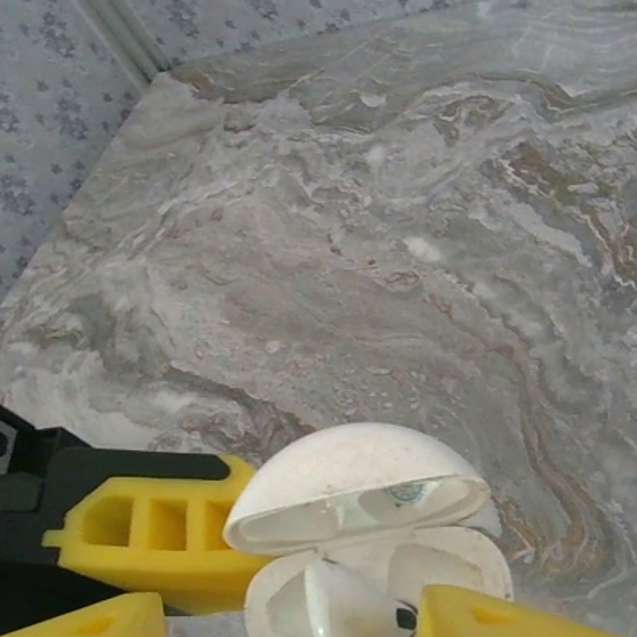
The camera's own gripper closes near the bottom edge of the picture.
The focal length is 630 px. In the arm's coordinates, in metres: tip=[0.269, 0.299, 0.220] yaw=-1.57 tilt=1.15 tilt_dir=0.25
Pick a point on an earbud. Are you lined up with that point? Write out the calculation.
Earbud: at (350, 610)
Spot straight below the gripper: (319, 634)
Error right in the image ≈ 0.006 m
Error up in the image ≈ 0.003 m
Image right, in the arm's axes = (cos(yaw), sin(yaw)) = (cos(-1.57), sin(-1.57)) = (0.001, -1.000)
Image up, in the arm's axes = (-sin(yaw), cos(yaw)) = (1.000, 0.001)
Move = error right × image right + error up × image up = 0.006 × (0.001, -1.000) + 0.003 × (1.000, 0.001) = (0.003, -0.006) m
Goal = tip + move = (0.269, 0.299) + (0.003, -0.006) = (0.272, 0.293) m
Length of the move = √(0.003² + (-0.006)²) = 0.007 m
Lined up (within 0.02 m)? 0.007 < 0.02, so yes
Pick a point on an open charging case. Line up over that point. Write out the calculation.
Open charging case: at (443, 562)
Spot straight below the gripper: (319, 634)
Error right in the image ≈ 0.018 m
Error up in the image ≈ 0.013 m
Image right, in the arm's axes = (cos(yaw), sin(yaw)) = (cos(-1.57), sin(-1.57)) = (0.001, -1.000)
Image up, in the arm's axes = (-sin(yaw), cos(yaw)) = (1.000, 0.001)
Move = error right × image right + error up × image up = 0.018 × (0.001, -1.000) + 0.013 × (1.000, 0.001) = (0.013, -0.018) m
Goal = tip + move = (0.269, 0.299) + (0.013, -0.018) = (0.282, 0.281) m
Length of the move = √(0.013² + (-0.018)²) = 0.022 m
Lined up before the move (within 0.02 m)? 0.022 ≥ 0.02, so no
